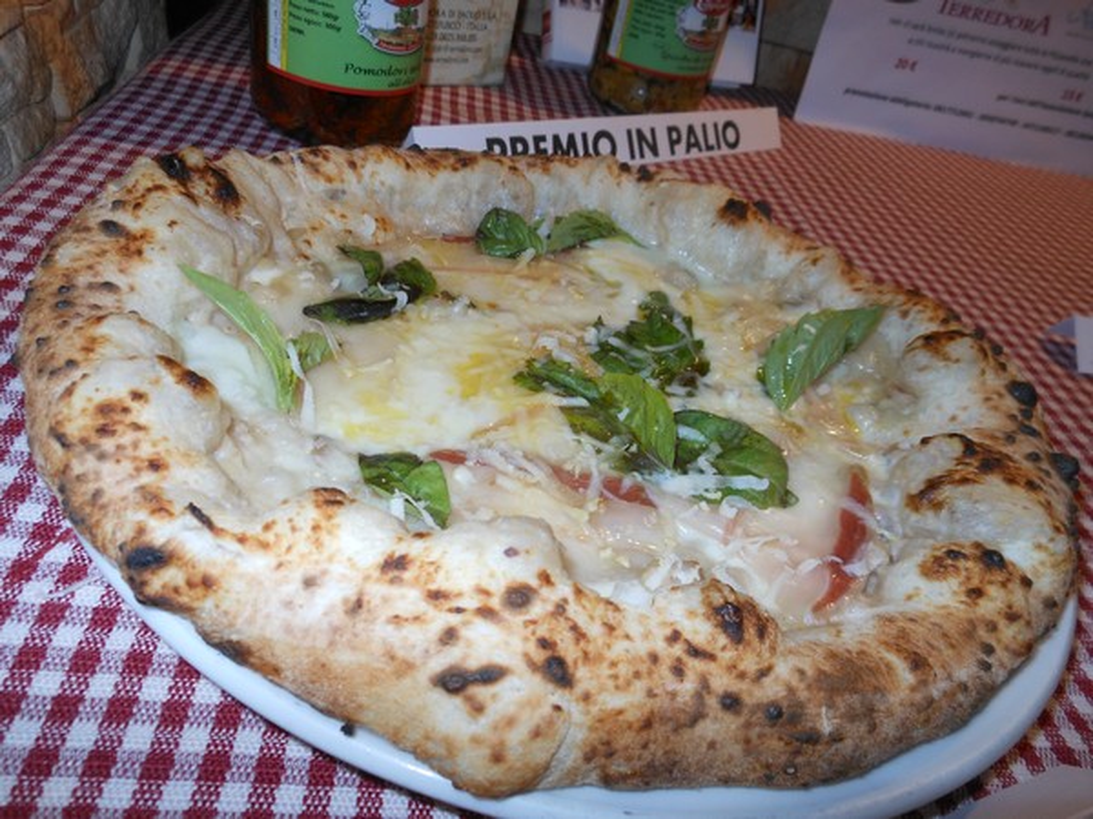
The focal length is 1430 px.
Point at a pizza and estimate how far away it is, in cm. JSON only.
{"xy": [543, 461], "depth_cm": 41.0}
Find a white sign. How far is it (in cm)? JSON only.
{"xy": [616, 137], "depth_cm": 65.1}
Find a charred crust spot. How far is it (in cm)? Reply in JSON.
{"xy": [467, 677], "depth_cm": 33.1}
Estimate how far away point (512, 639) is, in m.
0.338
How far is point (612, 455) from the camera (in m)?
0.417
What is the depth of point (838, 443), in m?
0.453
